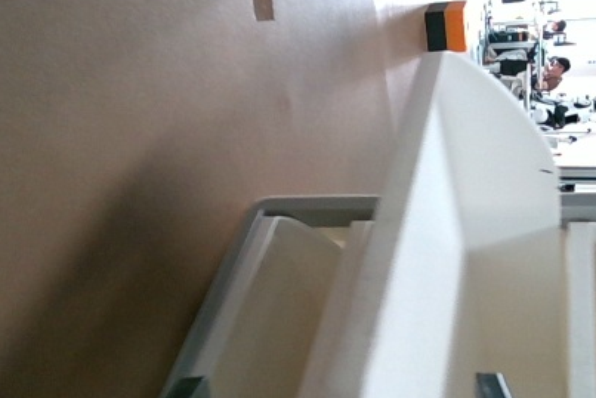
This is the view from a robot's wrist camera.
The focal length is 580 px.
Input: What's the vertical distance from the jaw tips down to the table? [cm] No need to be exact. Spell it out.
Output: Fourteen centimetres.
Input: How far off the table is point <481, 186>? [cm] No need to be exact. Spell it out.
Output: Seventeen centimetres.
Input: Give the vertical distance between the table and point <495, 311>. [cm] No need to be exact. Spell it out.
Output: Seventeen centimetres.
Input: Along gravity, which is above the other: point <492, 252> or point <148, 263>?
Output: Point <492, 252>.
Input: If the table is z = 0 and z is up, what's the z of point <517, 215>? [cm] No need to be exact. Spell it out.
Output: Eighteen centimetres.
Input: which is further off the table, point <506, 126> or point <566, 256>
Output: Point <566, 256>.
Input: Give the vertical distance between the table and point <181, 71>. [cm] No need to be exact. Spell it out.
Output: Zero centimetres.
